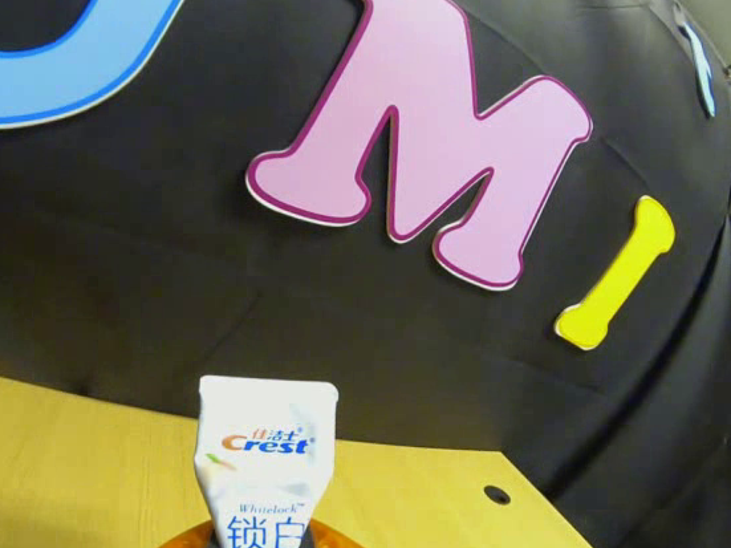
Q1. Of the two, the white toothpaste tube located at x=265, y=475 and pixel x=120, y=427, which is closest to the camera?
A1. the white toothpaste tube located at x=265, y=475

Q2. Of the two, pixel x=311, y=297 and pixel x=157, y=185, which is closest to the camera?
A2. pixel x=157, y=185

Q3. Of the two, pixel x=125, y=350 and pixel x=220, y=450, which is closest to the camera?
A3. pixel x=220, y=450

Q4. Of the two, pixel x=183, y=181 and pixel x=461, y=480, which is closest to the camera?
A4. pixel x=183, y=181

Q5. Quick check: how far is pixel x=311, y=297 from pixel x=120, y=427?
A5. about 27.4 cm

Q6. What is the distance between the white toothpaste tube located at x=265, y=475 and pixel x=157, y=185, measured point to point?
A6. about 29.8 cm

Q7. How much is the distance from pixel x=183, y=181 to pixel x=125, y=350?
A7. about 21.2 cm

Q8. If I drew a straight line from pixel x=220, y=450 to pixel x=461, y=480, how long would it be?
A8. about 58.2 cm

